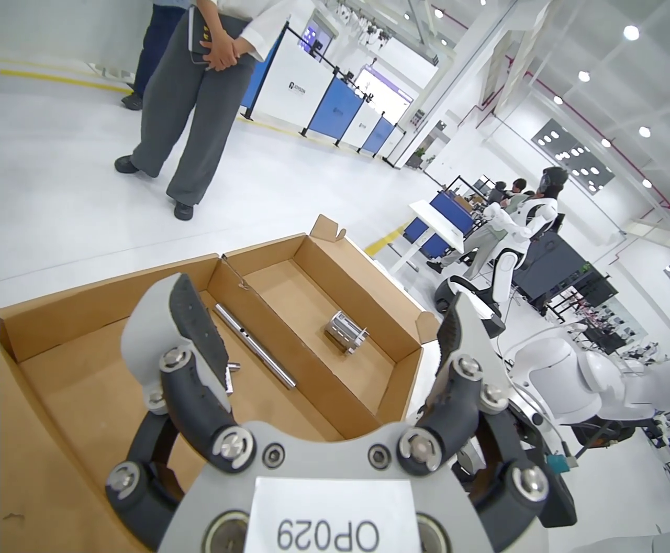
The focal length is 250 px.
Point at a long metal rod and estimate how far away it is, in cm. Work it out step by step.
Location: (226, 317)
Opposite edges: (214, 306), (294, 387)
Size in the image = sqrt((294 - 214)**2 + (387 - 306)**2) = 114 px
Real size ~ 15.1 cm
Depth = focal length * real size / size in the image = 250 * 15.1 / 114 = 33.1 cm
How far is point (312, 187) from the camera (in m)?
2.848
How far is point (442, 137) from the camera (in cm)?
619.5
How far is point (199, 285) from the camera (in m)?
0.335
